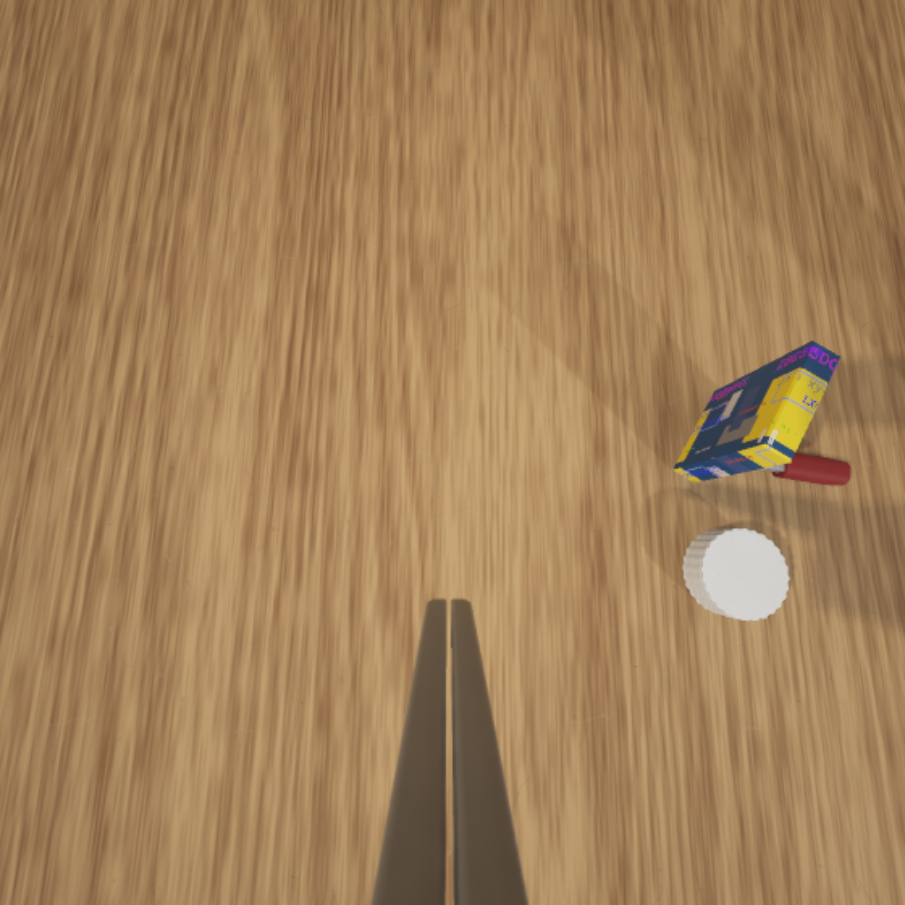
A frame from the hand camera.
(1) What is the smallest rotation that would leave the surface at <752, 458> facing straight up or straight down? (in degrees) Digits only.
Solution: 90
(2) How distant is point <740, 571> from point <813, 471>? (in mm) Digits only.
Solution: 59
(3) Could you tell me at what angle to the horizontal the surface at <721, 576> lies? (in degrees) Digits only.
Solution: 0
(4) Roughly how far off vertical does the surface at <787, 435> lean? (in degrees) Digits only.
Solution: 90
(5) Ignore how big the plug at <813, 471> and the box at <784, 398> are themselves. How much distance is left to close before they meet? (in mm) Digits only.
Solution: 15
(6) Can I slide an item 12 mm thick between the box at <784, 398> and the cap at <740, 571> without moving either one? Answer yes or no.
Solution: yes
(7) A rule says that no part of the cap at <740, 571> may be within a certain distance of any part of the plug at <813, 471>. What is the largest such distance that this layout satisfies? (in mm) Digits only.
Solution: 29
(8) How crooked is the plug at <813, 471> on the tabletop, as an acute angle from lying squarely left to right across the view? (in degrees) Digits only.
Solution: 9
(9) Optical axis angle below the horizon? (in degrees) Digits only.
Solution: 79
